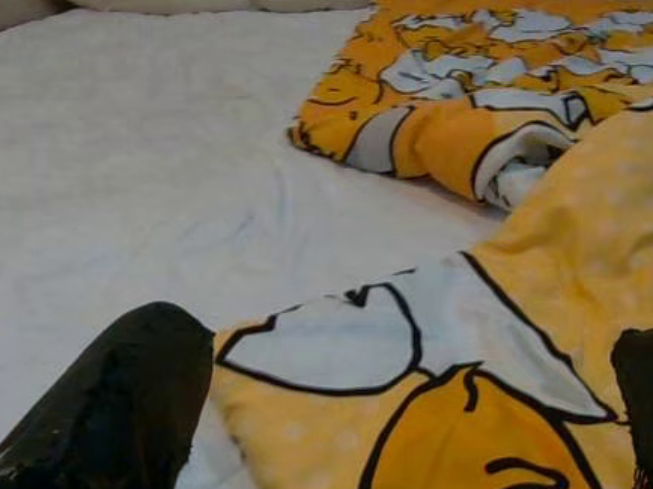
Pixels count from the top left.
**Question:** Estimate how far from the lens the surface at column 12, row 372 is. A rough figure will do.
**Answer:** Somewhere near 39cm.

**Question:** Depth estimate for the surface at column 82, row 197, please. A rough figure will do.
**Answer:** 59cm from the camera.

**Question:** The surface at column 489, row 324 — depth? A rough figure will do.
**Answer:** 36cm or so.

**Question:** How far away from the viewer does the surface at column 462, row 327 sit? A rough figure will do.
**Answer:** About 36cm from the camera.

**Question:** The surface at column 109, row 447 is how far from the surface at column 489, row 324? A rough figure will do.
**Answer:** Approximately 31cm.

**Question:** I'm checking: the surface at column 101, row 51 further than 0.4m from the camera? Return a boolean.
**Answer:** true

